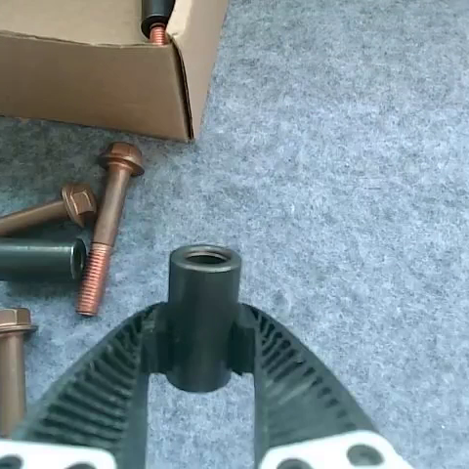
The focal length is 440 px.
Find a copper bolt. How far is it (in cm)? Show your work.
Position in the image: (121, 160)
Edge pixels: (100, 301), (124, 143)
Size in pixels = √((124 − 100)² + (301 − 143)²) = 160 px
Real size ≈ 6.9 cm
Distance from the camera = focal length × real size ÷ size in pixels = 440 × 6.9 ÷ 160 = 19.0 cm
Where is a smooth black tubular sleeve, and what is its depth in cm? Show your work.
Position in the image: (201, 308)
Edge pixels: (161, 313), (234, 323)
Size in pixels = √((234 − 161)² + (323 − 313)²) = 74 px
Real size ≈ 2.0 cm
Distance from the camera = focal length × real size ÷ size in pixels = 440 × 2.0 ÷ 74 = 11.9 cm
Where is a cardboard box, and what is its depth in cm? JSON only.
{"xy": [66, 61], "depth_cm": 15.8}
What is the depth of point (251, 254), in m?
0.192
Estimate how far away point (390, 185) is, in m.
0.203
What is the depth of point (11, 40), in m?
0.150
